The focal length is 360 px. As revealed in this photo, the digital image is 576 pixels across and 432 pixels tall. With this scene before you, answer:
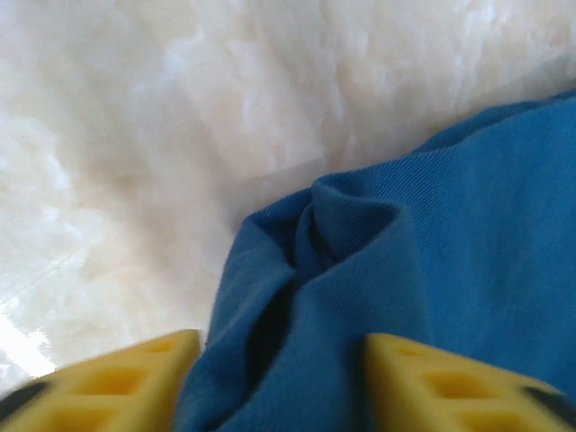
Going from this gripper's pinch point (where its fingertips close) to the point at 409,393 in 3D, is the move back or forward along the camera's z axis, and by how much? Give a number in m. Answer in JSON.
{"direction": "back", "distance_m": 0.029}

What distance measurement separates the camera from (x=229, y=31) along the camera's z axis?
0.146 metres

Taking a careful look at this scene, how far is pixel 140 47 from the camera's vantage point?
134mm

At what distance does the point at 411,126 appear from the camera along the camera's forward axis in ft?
0.624

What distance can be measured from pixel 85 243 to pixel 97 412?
0.093 metres

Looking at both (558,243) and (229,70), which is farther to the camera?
(558,243)

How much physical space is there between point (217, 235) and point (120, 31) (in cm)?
8.7

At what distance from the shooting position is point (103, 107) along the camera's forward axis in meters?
0.132

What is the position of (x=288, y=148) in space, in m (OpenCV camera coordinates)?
(0.003, -0.032, 0.164)

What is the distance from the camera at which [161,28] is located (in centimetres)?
13.6

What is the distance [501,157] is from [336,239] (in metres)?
0.127

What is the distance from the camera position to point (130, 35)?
0.433 feet

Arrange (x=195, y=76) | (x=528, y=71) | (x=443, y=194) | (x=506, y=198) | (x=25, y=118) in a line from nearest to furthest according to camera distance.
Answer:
(x=25, y=118) → (x=195, y=76) → (x=443, y=194) → (x=506, y=198) → (x=528, y=71)

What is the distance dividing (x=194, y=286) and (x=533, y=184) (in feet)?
0.650

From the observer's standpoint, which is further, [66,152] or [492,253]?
[492,253]

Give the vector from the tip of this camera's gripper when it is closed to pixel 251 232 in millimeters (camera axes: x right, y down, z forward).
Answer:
(-13, -29, 53)

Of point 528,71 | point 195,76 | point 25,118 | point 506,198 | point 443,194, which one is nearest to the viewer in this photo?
point 25,118

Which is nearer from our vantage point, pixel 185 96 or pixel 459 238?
pixel 185 96

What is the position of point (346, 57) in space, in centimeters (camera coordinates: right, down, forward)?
(3.1, -7.7, 16.8)

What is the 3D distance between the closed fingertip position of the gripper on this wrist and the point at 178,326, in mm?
79

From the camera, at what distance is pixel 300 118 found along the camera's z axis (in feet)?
0.538

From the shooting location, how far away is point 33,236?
0.425 ft

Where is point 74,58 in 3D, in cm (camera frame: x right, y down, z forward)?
(-7.5, -5.8, 12.6)

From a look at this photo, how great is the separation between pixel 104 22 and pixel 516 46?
0.226m

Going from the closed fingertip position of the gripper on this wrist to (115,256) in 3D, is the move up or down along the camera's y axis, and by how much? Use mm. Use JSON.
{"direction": "up", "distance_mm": 19}

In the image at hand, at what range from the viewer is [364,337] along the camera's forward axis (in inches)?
3.57

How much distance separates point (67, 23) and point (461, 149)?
0.175m
